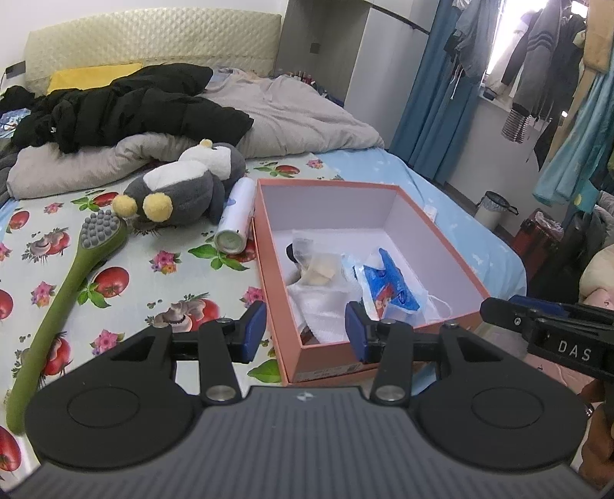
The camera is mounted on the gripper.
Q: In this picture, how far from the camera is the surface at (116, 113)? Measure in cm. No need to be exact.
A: Close to 59 cm.
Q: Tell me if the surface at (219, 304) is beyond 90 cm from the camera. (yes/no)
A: no
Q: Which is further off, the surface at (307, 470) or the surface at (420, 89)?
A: The surface at (420, 89) is deeper.
